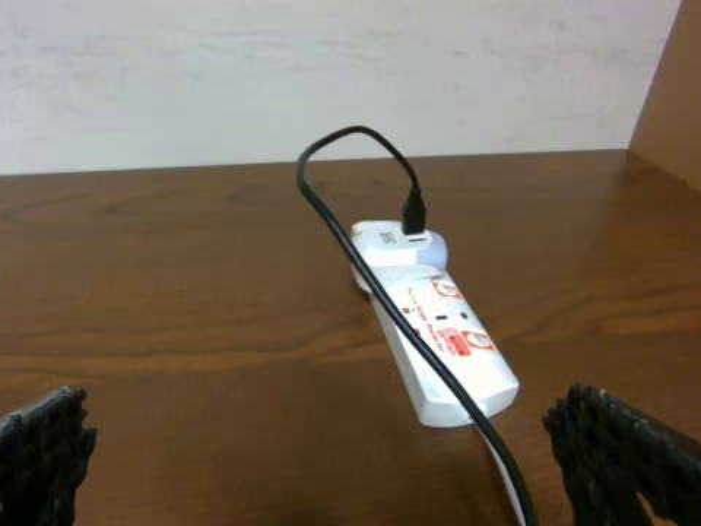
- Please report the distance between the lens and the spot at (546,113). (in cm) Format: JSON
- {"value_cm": 65.9}
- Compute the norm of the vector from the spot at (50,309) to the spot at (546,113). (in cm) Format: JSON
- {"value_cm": 63.3}
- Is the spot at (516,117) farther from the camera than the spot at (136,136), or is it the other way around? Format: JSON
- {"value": "spot at (516,117)"}
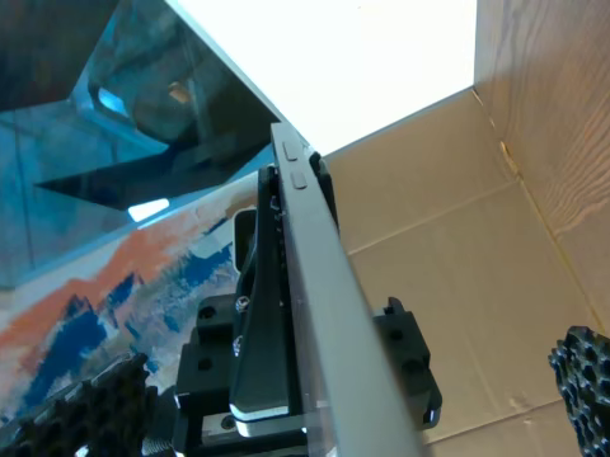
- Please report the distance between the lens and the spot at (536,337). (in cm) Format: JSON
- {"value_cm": 70.1}
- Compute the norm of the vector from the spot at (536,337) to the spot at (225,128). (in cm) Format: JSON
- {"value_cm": 67.0}
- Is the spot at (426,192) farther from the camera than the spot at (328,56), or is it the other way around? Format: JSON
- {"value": "spot at (426,192)"}
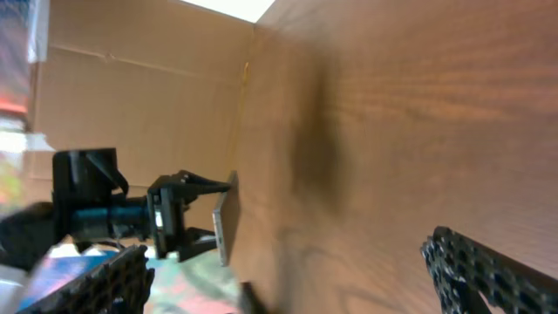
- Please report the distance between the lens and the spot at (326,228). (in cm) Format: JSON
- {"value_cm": 39.2}
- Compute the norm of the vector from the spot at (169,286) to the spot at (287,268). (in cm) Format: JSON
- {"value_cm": 70.7}
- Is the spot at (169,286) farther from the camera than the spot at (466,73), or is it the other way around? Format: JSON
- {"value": "spot at (169,286)"}
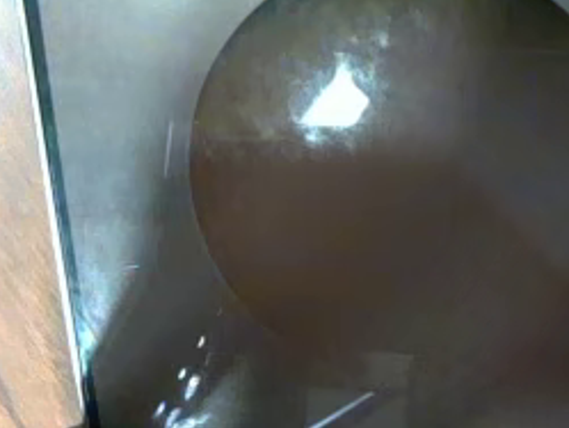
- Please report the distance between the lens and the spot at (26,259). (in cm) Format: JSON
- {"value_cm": 20.9}
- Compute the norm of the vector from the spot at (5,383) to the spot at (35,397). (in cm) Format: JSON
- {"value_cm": 1.0}
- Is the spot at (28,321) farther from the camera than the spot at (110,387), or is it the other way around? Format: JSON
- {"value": "spot at (28,321)"}
